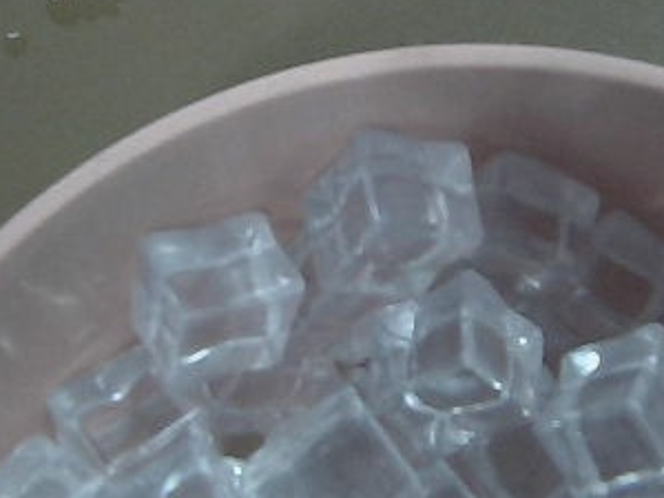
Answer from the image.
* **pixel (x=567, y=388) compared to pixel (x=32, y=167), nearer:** Pixel (x=567, y=388)
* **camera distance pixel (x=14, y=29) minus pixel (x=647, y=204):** 92 millimeters
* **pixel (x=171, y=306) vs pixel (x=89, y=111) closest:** Pixel (x=171, y=306)
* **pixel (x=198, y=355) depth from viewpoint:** 180 millimeters
